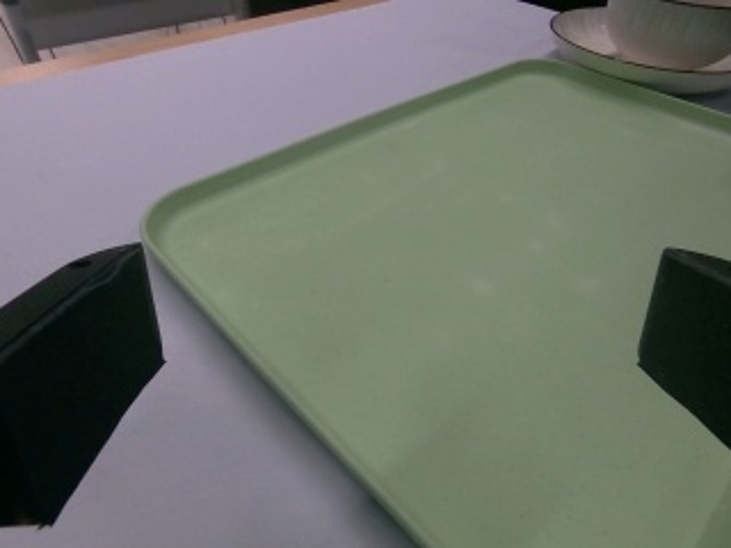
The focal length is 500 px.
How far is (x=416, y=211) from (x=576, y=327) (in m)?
0.103

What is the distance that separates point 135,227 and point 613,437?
0.236 m

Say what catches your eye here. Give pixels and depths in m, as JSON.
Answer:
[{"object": "tray", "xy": [519, 284], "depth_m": 0.230}]

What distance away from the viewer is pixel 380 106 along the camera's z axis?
1.225 ft

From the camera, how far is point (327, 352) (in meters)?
0.197

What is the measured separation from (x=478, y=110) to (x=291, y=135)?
0.140 metres

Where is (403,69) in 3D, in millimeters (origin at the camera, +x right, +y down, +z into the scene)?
(33, -178, 432)

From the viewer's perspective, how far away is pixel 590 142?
1.108ft

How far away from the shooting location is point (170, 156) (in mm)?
310

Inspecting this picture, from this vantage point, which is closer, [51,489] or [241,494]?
[51,489]

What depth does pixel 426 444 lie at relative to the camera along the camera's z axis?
0.170 meters

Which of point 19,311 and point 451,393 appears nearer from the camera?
point 19,311

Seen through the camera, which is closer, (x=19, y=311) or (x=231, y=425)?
(x=19, y=311)

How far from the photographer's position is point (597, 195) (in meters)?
0.288

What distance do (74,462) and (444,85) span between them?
15.65 inches

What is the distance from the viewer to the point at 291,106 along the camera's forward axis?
1.214 ft

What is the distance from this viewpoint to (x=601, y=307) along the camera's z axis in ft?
0.727

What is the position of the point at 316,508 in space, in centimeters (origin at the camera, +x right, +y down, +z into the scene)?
(-1.5, 7.3, 15.4)
